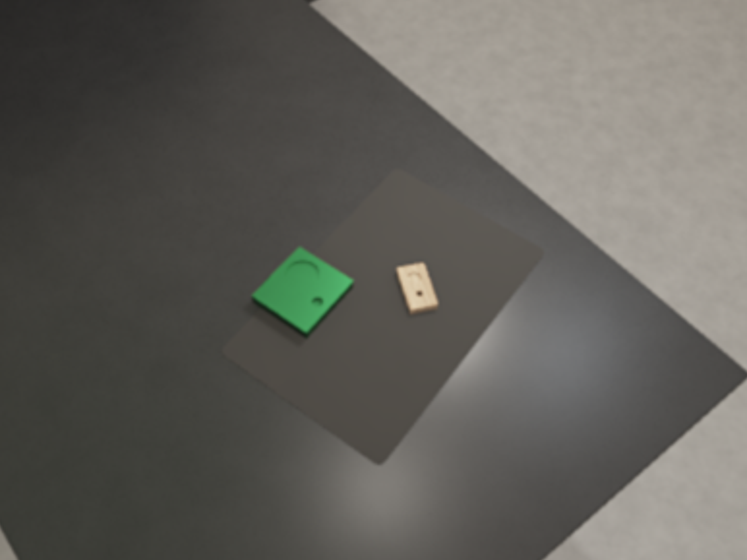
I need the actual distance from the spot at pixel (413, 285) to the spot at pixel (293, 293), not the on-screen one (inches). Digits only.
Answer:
7
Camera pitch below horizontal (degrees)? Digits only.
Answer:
56
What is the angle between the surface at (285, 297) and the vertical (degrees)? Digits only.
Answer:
89
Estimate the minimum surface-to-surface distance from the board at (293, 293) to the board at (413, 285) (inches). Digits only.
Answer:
3
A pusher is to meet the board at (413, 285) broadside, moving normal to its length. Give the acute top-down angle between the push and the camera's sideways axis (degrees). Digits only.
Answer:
19
